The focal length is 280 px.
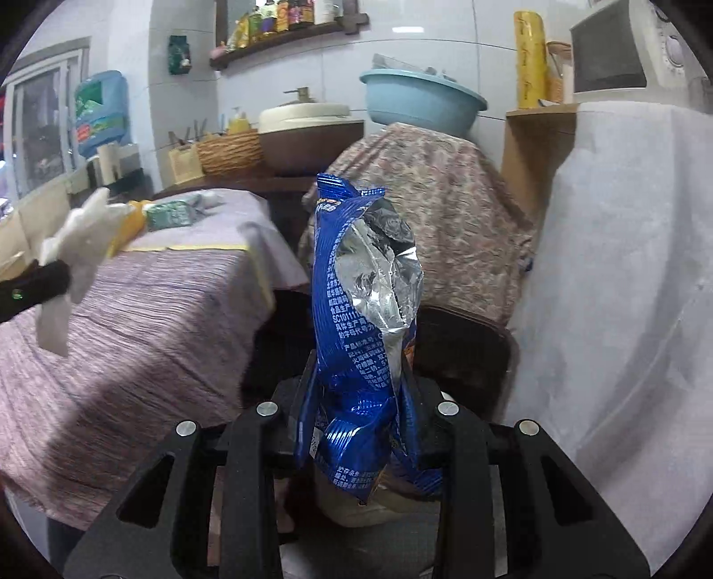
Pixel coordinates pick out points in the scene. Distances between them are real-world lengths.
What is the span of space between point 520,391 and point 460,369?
172 millimetres

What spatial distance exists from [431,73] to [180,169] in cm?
99.9

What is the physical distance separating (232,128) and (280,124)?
26.88 inches

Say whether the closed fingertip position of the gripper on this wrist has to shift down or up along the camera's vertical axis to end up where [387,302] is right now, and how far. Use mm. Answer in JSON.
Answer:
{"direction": "up", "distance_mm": 31}

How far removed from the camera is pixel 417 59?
71.8cm

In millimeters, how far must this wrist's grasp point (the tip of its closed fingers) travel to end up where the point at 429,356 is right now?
401

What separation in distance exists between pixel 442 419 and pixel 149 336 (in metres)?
0.234

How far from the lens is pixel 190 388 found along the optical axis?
0.184 m

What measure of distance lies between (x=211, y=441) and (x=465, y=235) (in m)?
0.624

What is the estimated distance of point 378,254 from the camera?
0.336 feet

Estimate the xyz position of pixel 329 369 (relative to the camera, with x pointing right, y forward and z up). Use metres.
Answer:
(-0.010, 0.094, -0.029)

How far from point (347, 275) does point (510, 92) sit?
106.2 centimetres

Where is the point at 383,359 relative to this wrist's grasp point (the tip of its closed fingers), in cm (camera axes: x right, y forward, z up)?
(0.8, -3.9, 1.2)

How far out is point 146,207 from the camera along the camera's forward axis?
37.8cm

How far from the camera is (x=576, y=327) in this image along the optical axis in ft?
0.708

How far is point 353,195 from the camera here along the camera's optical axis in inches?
4.80

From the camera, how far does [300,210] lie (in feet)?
2.345

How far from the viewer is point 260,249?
1.114 feet

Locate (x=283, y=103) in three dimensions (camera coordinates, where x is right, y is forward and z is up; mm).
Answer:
(-318, 955, 794)

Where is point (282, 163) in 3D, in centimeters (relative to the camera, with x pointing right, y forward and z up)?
(-18.9, 62.2, 31.1)

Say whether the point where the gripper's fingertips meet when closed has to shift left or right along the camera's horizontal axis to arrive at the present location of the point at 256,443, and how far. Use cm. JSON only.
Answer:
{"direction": "left", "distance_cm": 2.8}

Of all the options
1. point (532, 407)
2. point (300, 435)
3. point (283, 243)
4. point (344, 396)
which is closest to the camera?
point (300, 435)

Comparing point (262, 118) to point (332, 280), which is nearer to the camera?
point (332, 280)

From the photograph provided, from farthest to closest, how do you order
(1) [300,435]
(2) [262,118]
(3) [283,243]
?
(2) [262,118]
(3) [283,243]
(1) [300,435]

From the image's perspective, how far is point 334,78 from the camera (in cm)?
84.5

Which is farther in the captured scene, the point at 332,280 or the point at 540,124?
the point at 540,124

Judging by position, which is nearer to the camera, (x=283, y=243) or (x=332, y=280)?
(x=332, y=280)
